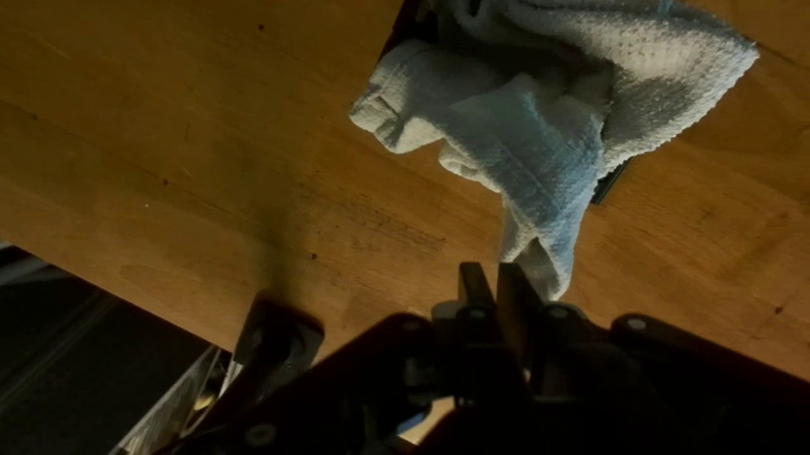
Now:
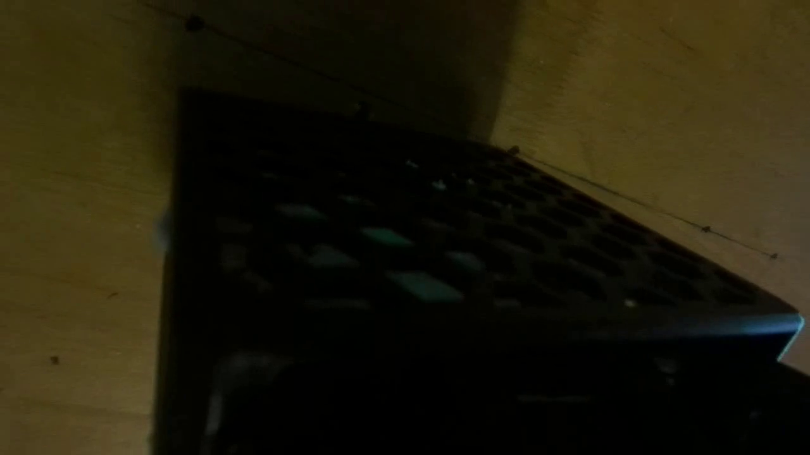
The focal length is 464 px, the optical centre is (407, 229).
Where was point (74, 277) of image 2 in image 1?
[376, 51]
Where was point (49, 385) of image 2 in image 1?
[345, 121]
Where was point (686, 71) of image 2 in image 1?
out of view
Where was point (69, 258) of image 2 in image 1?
[377, 38]
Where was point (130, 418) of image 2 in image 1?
[378, 157]
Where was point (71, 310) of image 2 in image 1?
[369, 73]
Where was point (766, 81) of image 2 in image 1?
out of view
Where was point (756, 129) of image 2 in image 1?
out of view
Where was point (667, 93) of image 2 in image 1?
out of view
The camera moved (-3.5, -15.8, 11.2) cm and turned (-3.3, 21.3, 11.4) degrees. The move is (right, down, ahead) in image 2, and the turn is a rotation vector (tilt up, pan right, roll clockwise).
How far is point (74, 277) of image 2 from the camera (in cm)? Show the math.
Same point in image 1: (376, 51)
Lens distortion: small
Corrected for the turn = (376, 51) rotated by (3.3, -21.3, -11.4) degrees = (142, 26)
Shift in y = 26 − 277 = -251 px
Pixels from centre = 26 − 229 = -203 px
Depth = (focal length × move down − pixels from centre × move ahead) ÷ shift = (464 × (-15.8) − (-203) × 11.2) ÷ (-251) = (-7331.2 − (-2273.6)) ÷ (-251) = -5057.6 ÷ (-251) = 20.1 cm
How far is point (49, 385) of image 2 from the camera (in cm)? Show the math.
Same point in image 1: (345, 121)
Lens distortion: small
Corrected for the turn = (345, 121) rotated by (3.3, -21.3, -11.4) degrees = (121, 110)
Shift in y = 110 − 385 = -275 px
Pixels from centre = 110 − 229 = -119 px
Depth = (focal length × move down − pixels from centre × move ahead) ÷ shift = (464 × (-15.8) − (-119) × 11.2) ÷ (-275) = (-7331.2 − (-1332.8)) ÷ (-275) = -5998.4 ÷ (-275) = 21.8 cm
